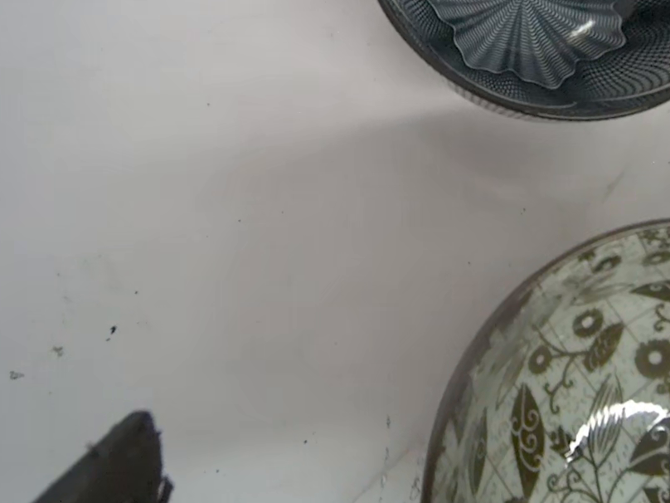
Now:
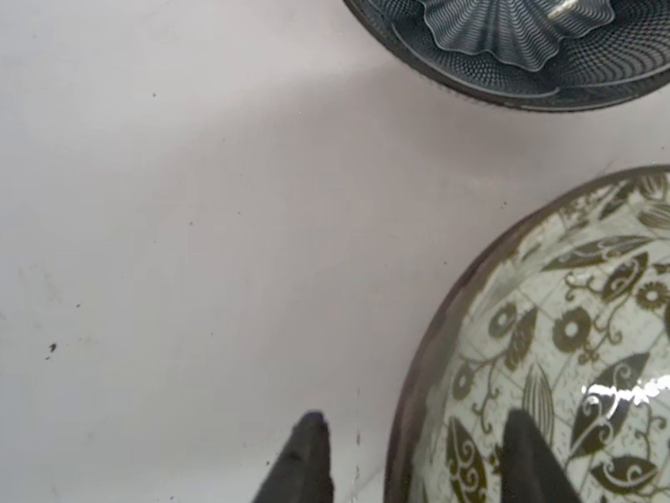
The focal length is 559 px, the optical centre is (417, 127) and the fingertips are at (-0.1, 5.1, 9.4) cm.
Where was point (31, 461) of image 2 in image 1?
[90, 434]
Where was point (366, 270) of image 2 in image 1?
[399, 266]
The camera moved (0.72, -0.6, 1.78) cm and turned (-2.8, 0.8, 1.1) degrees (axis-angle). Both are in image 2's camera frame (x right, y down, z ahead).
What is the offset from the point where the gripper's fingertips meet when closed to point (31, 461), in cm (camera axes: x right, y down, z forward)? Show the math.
In image 1: (90, 434)
Lens distortion: small
Corrected for the turn = (90, 434) rotated by (2.8, -0.8, -1.1) degrees = (94, 408)
Shift in x = 94 − 31 = 63 px
Pixels from centre = 94 − 417 = -323 px
Depth = (focal length × move right − pixels from centre × move ahead) ÷ shift = (559 × 0.72 − (-323) × 1.78) ÷ 63 = (402.48 − (-574.94)) ÷ 63 = 977.42 ÷ 63 = 15.5 cm
Right of the camera ≈ -10.8 cm
Down from the camera ≈ 8.7 cm
From the fingertips = (right, down, depth) − fingertips = (-10.8, 8.7, 15.5) − (-0.1, 5.1, 9.4) = (-10.7, 3.6, 6.1) cm
Would the fingertips close on that exact spot? no
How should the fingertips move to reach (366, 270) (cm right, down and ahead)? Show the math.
In image 1: (399, 266)
Lens distortion: small
Corrected for the turn = (399, 266) rotated by (2.8, -0.8, -1.1) degrees = (394, 238)
Shift in y = 238 − 270 = -32 px
Pixels from centre = 238 − 127 = 111 px
Depth = (focal length × move down − pixels from centre × move ahead) ÷ shift = (559 × (-0.6) − 111 × 1.78) ÷ (-32) = (-335.4 − 197.58) ÷ (-32) = -532.98 ÷ (-32) = 16.7 cm
Right of the camera ≈ -1.5 cm
Down from the camera ≈ 4.0 cm
From the fingertips = (right, down, depth) − fingertips = (-1.5, 4.0, 16.7) − (-0.1, 5.1, 9.4) = (-1.4, -1.1, 7.3) cm
Would the fingertips close on that exact spot? no
